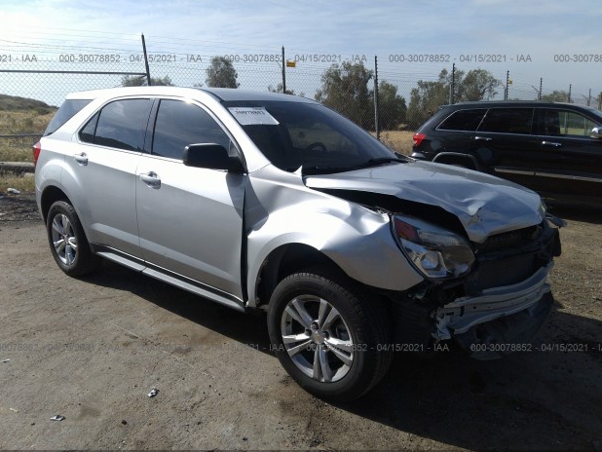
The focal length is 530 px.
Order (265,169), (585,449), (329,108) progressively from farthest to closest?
(329,108), (265,169), (585,449)

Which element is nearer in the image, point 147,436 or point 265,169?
point 147,436

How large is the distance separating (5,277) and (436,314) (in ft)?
14.9

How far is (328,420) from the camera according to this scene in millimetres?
3012

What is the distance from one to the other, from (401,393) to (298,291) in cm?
92

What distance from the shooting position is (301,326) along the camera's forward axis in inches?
129

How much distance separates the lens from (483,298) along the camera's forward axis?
2968mm

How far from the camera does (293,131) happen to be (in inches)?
155

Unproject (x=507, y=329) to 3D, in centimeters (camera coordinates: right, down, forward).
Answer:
(120, 60, 309)

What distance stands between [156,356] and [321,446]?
4.92 feet

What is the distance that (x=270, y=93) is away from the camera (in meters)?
4.54

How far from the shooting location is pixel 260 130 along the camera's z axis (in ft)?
12.3

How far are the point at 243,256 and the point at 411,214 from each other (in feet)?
3.67

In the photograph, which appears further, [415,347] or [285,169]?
[285,169]

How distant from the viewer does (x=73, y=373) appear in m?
3.53

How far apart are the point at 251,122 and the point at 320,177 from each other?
80cm

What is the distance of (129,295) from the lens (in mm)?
4861

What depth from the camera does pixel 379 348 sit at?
2843 millimetres

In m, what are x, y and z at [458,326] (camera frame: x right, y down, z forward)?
(0.85, 0.54, 2.86)

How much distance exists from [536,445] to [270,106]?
2.87 m

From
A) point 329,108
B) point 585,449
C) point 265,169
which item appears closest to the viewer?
point 585,449

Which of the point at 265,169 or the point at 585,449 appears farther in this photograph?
the point at 265,169

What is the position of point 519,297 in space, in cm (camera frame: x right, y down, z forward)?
(130, 43, 318)
